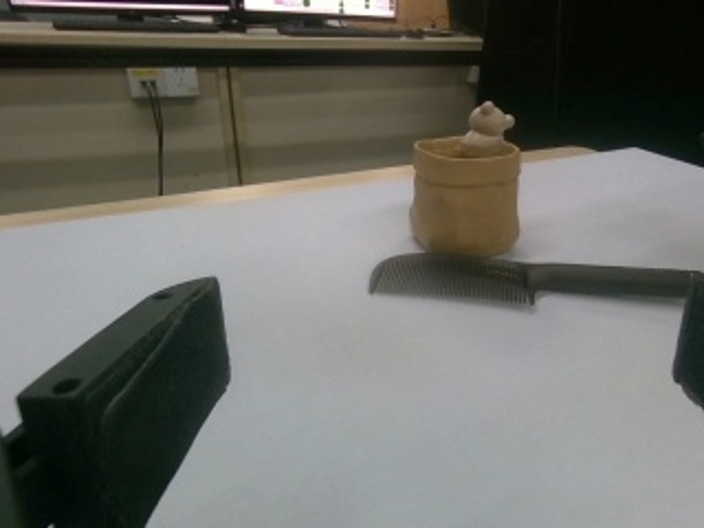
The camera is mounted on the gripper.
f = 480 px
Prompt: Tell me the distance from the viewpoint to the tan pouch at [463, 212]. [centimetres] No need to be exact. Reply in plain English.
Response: The distance between the lens and the tan pouch at [463, 212] is 34 centimetres.

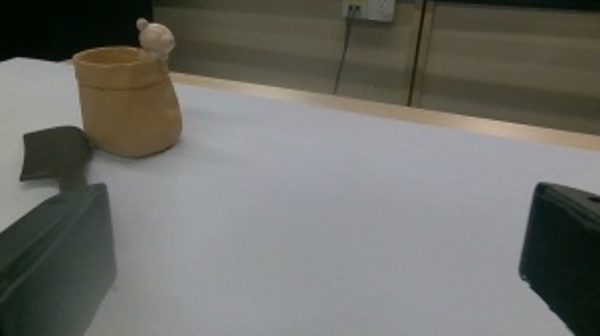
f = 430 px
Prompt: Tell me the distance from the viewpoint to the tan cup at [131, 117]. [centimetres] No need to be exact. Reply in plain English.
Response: The distance between the lens and the tan cup at [131, 117] is 34 centimetres.

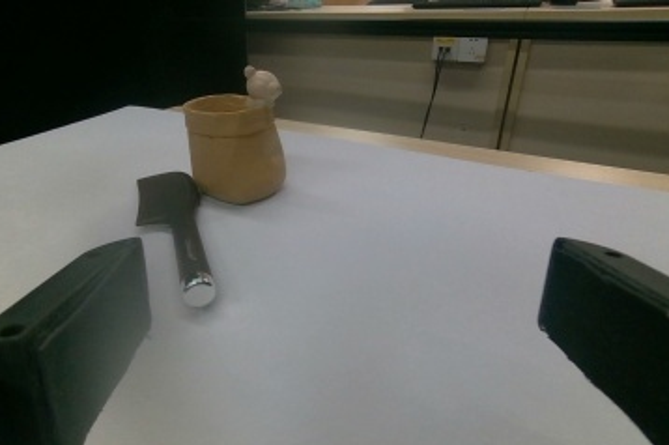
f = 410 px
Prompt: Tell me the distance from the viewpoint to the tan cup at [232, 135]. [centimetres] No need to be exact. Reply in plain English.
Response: The distance between the lens and the tan cup at [232, 135] is 32 centimetres.

